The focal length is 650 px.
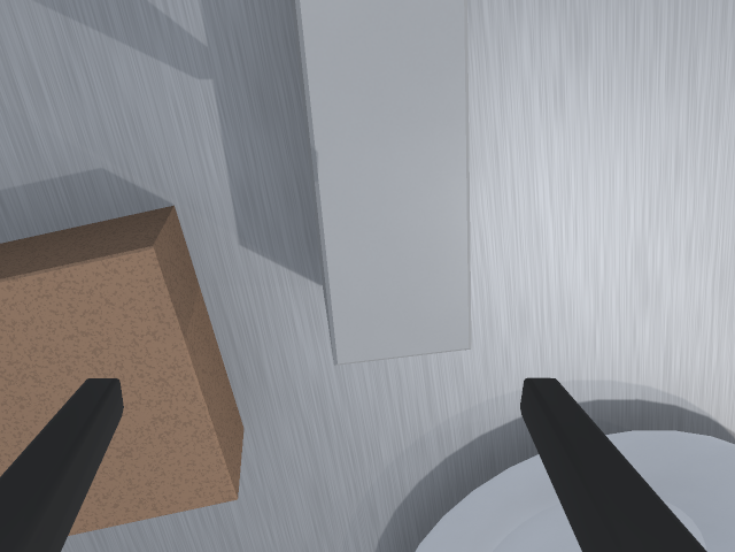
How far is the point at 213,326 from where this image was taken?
0.264m

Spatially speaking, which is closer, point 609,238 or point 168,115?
point 168,115

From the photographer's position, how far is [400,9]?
166 millimetres

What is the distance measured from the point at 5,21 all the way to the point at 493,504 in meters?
0.274

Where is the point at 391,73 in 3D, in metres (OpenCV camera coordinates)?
(0.006, -0.053, 0.172)

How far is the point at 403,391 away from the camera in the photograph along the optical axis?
0.287 meters

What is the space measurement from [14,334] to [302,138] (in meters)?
0.119

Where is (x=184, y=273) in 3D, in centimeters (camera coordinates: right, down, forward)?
(-6.7, -0.1, 23.4)

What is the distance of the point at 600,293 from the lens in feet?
0.918

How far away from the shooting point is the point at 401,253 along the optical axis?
19.2 centimetres

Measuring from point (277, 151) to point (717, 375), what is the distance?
222 millimetres

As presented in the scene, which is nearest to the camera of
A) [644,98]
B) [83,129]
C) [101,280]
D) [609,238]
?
[101,280]

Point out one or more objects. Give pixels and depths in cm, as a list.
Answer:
- box [33,345]: 20.8 cm

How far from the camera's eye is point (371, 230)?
0.188 m

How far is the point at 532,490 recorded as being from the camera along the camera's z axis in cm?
30.2

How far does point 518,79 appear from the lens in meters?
0.241

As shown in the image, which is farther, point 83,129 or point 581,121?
point 581,121
